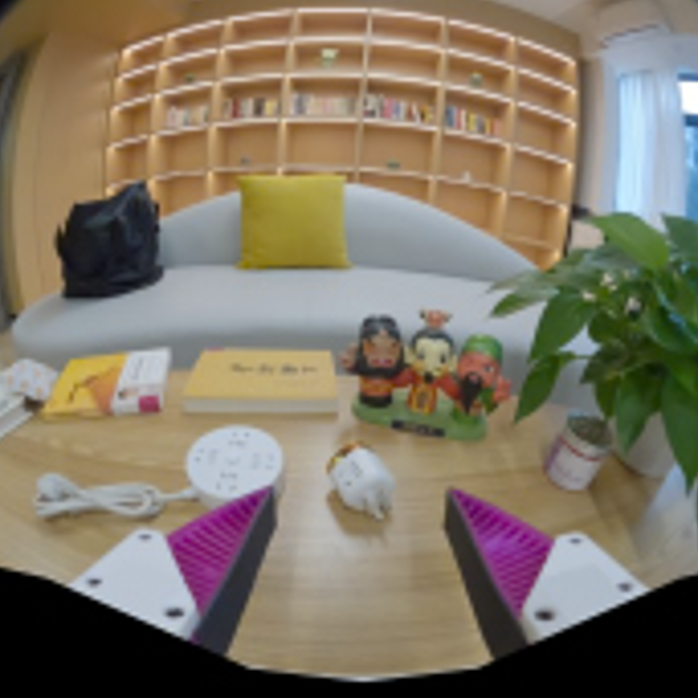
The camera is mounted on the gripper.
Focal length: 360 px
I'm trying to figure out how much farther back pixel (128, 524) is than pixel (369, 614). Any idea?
Pixel (128, 524) is farther by 4.2 centimeters.

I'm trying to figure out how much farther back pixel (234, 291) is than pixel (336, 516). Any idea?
Pixel (234, 291) is farther by 68.2 centimeters.

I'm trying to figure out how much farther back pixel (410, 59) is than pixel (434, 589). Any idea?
Pixel (410, 59) is farther by 177.6 centimeters.

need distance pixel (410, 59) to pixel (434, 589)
Close to 303.5 centimeters.

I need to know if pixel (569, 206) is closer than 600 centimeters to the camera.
yes

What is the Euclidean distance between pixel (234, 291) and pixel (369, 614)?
92.5 centimeters or so.

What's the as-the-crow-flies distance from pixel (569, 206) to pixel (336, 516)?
Close to 306.1 centimeters.

